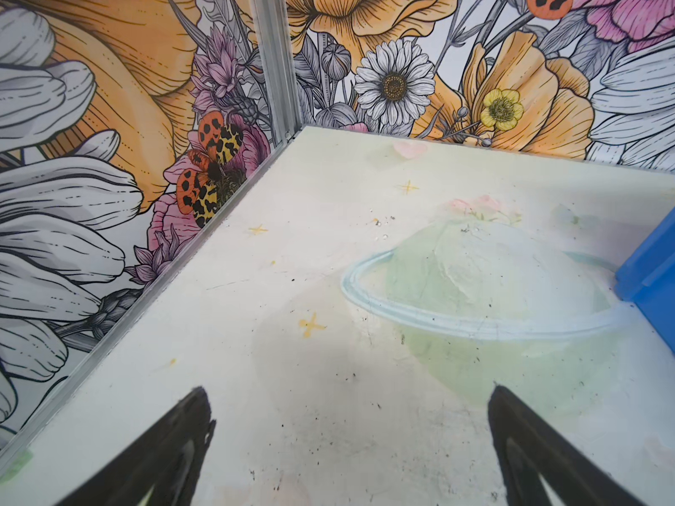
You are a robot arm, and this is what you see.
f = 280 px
- Hey, which is nearer the camera, the surface at (71,234) or the surface at (575,466)?
- the surface at (575,466)
- Farther one, the surface at (309,87) or the surface at (600,405)?
- the surface at (309,87)
- The surface at (379,272) is further than the surface at (333,376) by how much?
- 61 millimeters
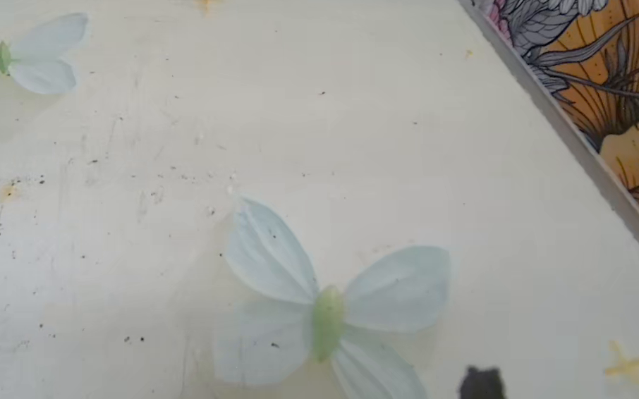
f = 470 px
- Hey, which is nearer the camera, the surface at (29,388) or the surface at (137,283)?
- the surface at (29,388)
- Farther one, the surface at (353,393) or the surface at (538,68)?
- the surface at (538,68)
- The surface at (12,22) is further than the surface at (240,297) by how much?
- 71 millimeters
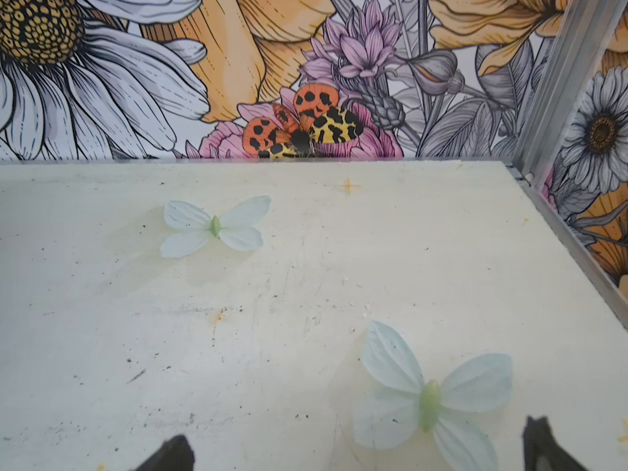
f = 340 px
- Hey, which is nearer the camera, the surface at (31,204) or the surface at (133,132)?
- the surface at (31,204)
- Farther one, the surface at (105,326) or the surface at (369,412)?
- the surface at (105,326)
- The surface at (380,179) is further than the surface at (441,371) by how much?
- 174 millimeters
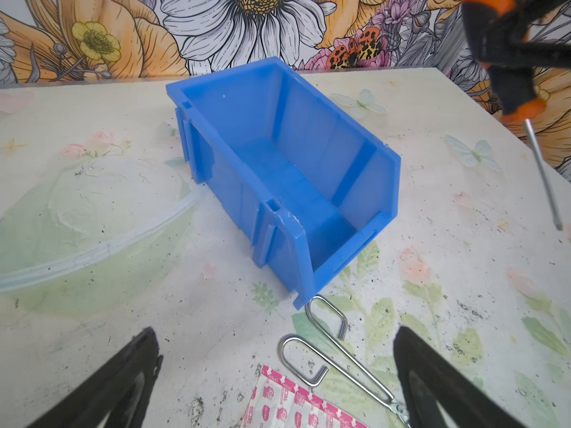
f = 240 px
- Hey, which is nearer the camera, the surface at (221,77) or the surface at (378,92)?
- the surface at (221,77)
- Farther one, the surface at (303,270) or the surface at (516,407)?
- the surface at (516,407)
- The surface at (532,280) is further than the surface at (285,291) by how much?
- 77 millimeters
